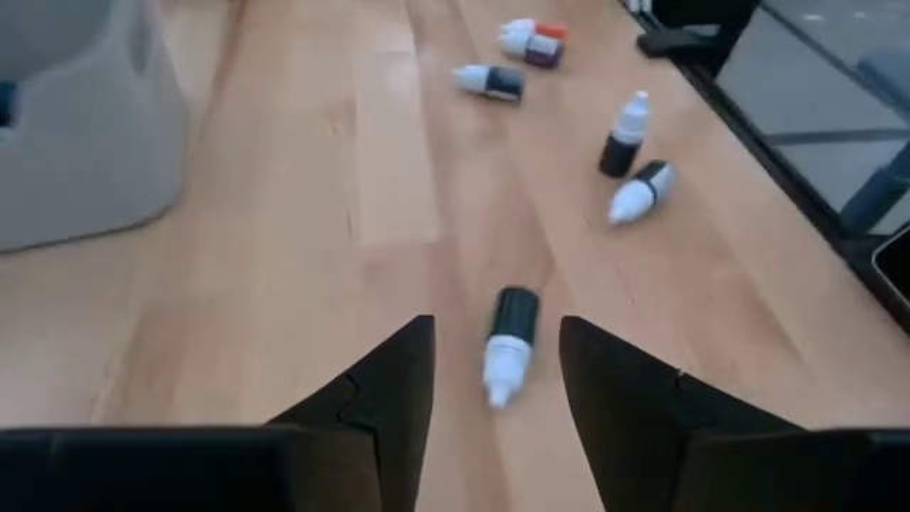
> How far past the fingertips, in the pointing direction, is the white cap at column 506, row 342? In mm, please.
Looks like 60mm.
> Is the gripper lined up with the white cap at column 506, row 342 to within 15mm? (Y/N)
N
